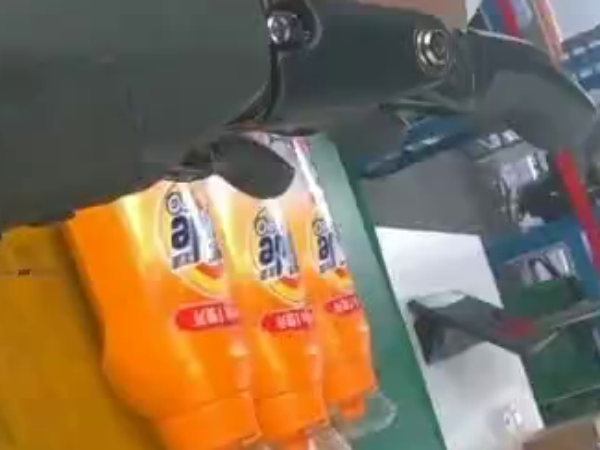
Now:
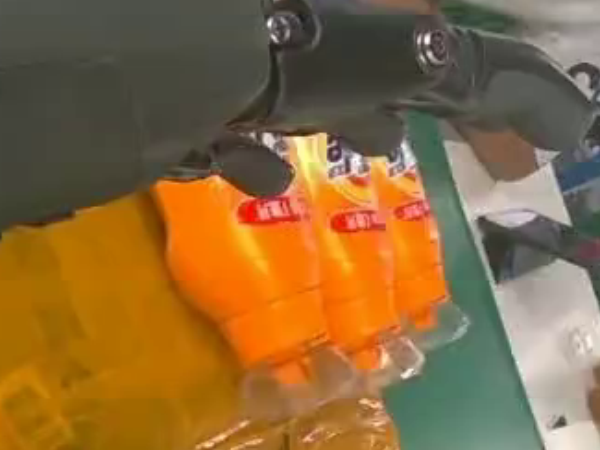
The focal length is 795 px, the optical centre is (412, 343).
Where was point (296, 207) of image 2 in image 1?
[230, 312]
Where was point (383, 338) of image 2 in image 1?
[311, 431]
